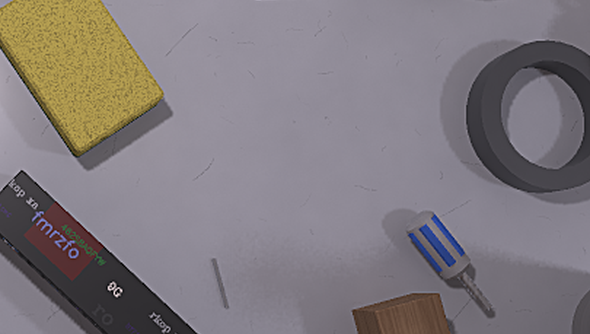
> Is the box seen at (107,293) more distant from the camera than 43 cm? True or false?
true
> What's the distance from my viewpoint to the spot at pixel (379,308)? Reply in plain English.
About 65.7 cm.
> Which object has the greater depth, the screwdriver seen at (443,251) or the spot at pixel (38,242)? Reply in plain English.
It would be the screwdriver seen at (443,251).
